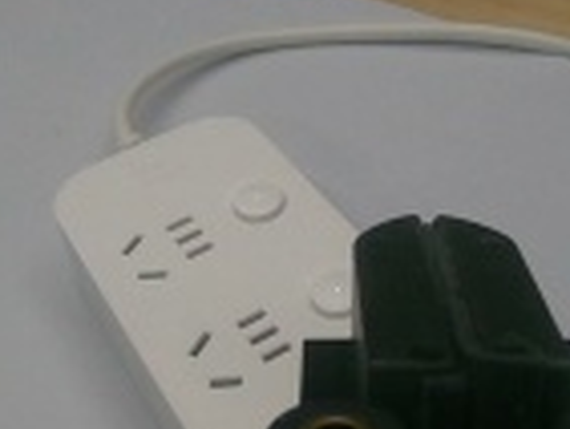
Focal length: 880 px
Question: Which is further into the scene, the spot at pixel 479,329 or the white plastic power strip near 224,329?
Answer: white plastic power strip near 224,329

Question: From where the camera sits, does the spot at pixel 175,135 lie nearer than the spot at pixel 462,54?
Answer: yep

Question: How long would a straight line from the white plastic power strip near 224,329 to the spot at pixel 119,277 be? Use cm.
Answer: 3.5

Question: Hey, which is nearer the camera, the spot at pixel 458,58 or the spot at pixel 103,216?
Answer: spot at pixel 103,216

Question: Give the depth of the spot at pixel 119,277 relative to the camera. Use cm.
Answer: 23.8

